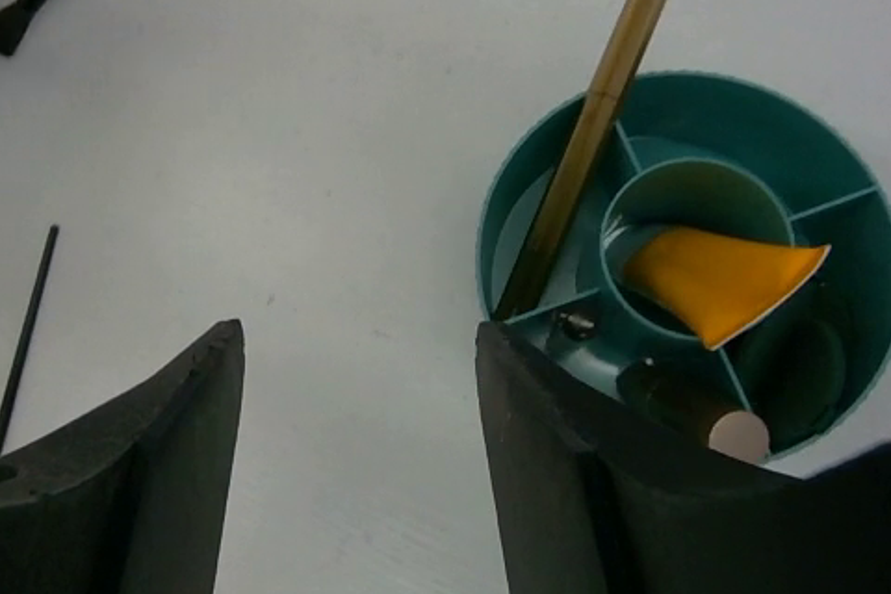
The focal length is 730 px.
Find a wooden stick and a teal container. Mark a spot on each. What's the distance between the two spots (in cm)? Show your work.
Wooden stick: at (630, 38), depth ≈ 26.4 cm
Teal container: at (693, 130), depth ≈ 32.2 cm
Difference in the image plane ≈ 5.6 cm
Depth difference = 32.2 - 26.4 = 5.8 cm
Distance = √(difference in the image plane² + depth difference²) = √(5.6² + 5.8²) = 8.1 cm
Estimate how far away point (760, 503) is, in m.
0.043
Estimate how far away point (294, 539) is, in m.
0.358
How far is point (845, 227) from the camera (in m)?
0.277
